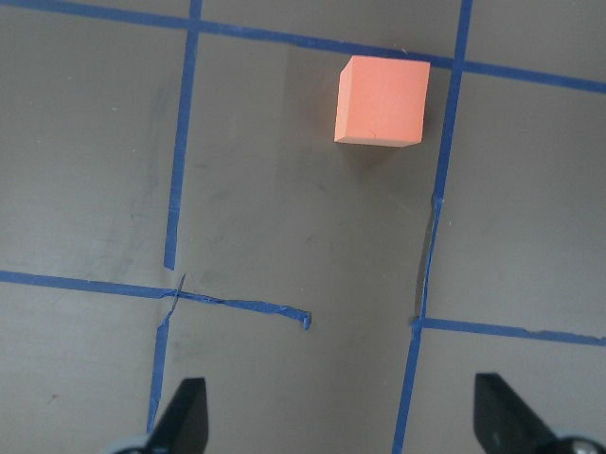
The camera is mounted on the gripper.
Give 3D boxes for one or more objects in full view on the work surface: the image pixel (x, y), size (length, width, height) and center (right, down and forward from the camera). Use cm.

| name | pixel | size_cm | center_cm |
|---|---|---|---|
| orange cube | [382, 101] | [6.4, 6.4, 5.8] | [6.1, -10.0, 36.7] |

